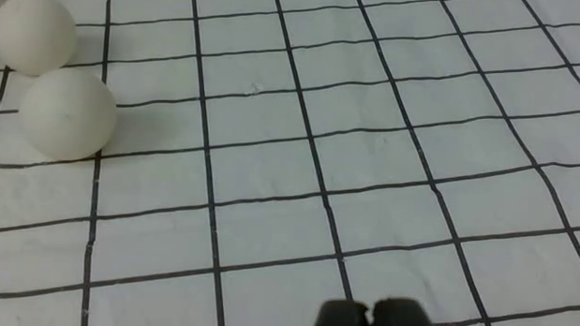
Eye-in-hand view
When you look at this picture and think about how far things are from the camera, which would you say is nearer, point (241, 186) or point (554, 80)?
point (241, 186)

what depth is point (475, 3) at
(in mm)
500

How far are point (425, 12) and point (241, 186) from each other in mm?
185

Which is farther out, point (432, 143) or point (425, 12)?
point (425, 12)

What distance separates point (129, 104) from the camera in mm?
422

